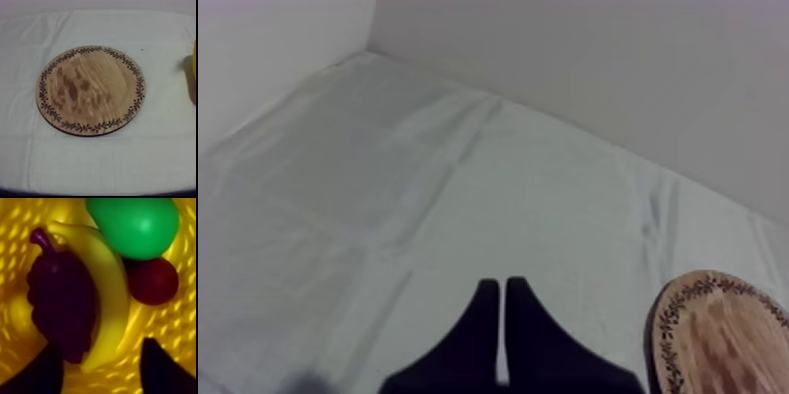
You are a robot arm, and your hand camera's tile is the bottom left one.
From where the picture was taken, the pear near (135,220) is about 18.5cm away.
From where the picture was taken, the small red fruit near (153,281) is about 21.7cm away.
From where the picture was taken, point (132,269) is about 22.7cm away.
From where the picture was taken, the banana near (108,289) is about 22.1cm away.
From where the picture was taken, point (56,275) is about 19.8cm away.
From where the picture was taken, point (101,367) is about 25.4cm away.
